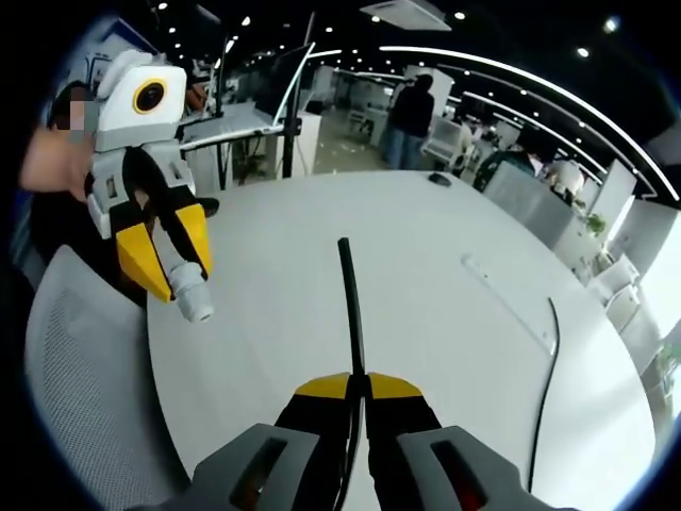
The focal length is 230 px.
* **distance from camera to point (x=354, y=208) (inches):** 20.3
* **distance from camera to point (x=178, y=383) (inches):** 6.9
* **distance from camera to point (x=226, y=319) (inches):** 10.0
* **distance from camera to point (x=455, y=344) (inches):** 11.6
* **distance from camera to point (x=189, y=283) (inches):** 3.8
